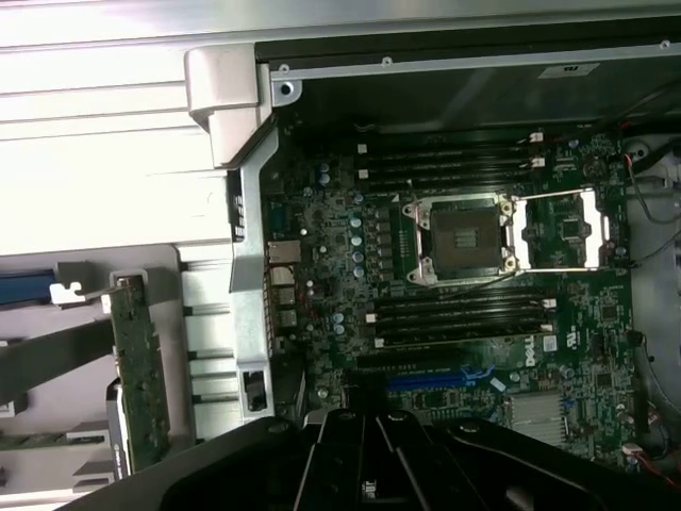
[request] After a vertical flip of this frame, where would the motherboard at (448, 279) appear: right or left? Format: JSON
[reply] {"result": "right"}
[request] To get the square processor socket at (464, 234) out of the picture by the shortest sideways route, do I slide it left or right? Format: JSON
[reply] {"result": "right"}
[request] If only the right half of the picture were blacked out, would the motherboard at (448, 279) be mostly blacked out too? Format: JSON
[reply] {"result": "yes"}
